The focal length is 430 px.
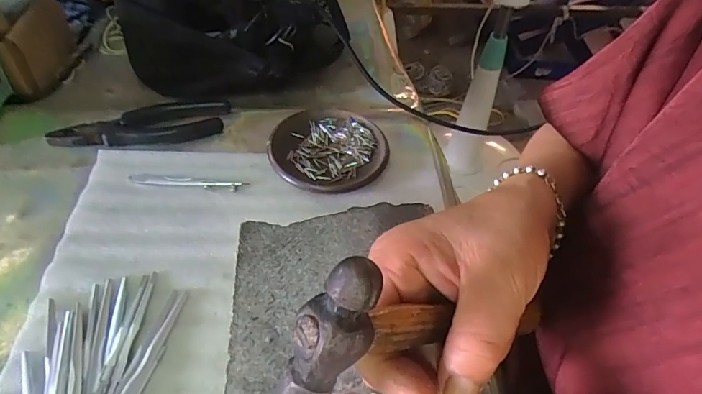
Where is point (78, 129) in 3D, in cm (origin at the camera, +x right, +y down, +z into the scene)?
(-26.5, -6.6, 42.0)

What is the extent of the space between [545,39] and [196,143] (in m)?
1.338

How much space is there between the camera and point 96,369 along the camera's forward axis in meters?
0.285

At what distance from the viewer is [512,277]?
17.3 centimetres

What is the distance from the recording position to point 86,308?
1.043ft

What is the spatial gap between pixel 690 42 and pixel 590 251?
0.369 ft

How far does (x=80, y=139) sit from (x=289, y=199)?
0.703 feet

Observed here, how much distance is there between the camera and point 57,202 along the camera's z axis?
0.378 meters

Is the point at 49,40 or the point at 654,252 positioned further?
the point at 49,40

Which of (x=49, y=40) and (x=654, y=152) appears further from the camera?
(x=49, y=40)

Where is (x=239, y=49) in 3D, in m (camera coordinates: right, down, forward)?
(-0.123, -0.164, 0.478)

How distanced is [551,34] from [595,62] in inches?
49.50

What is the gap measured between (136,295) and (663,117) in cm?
34.8

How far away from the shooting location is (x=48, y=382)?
28.1cm

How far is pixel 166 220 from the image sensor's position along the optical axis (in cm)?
37.1

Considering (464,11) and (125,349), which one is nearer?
(125,349)

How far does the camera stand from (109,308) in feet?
1.047

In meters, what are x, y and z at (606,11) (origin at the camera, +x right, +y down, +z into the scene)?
(0.858, -0.622, 1.451)

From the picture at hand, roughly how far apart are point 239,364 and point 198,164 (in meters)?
0.224

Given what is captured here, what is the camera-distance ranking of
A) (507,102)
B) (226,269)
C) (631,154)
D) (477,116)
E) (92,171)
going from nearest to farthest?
(631,154)
(226,269)
(92,171)
(477,116)
(507,102)

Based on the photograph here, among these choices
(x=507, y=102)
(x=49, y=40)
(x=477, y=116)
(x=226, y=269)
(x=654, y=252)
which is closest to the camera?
(x=654, y=252)

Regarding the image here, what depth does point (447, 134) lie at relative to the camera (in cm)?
125.6

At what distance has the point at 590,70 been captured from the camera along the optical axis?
318 mm
